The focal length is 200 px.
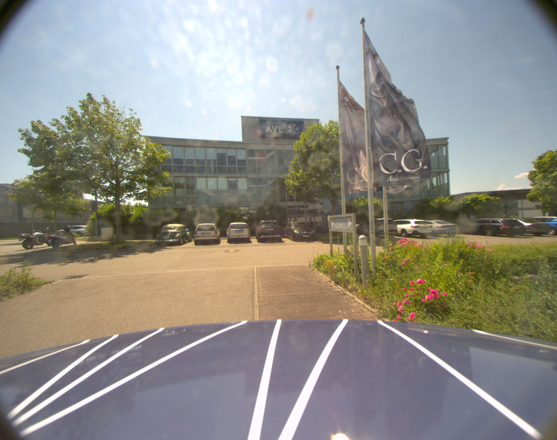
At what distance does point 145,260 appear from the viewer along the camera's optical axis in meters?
8.98

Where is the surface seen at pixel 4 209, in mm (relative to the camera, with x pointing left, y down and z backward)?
(48867, -2285, -34767)

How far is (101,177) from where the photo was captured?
1333 centimetres

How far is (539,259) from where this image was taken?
6.29 metres

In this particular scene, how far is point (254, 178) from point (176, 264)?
17.7m

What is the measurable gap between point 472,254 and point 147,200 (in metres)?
19.9

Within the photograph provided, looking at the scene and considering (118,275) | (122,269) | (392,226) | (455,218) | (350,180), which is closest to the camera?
(350,180)

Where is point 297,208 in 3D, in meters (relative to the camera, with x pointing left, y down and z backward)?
(-2.48, -1.90, -27.29)

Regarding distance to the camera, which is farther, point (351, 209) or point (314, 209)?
point (314, 209)

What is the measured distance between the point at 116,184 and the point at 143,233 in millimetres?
5785

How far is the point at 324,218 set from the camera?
25.8 m

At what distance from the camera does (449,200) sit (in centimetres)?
2187

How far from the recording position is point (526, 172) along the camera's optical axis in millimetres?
22563

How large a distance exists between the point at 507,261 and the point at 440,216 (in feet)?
60.8

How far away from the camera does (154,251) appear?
11.5 metres

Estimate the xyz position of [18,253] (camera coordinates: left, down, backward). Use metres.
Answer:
(15.06, 1.81, -11.26)

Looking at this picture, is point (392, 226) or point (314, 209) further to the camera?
point (314, 209)

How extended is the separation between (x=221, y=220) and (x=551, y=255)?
64.5 feet

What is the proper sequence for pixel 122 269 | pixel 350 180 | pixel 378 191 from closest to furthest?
1. pixel 378 191
2. pixel 350 180
3. pixel 122 269

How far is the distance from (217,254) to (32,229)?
35338 millimetres

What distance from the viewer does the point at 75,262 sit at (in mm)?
8814

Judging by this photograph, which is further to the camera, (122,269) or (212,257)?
(212,257)

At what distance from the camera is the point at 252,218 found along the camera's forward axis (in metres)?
20.3
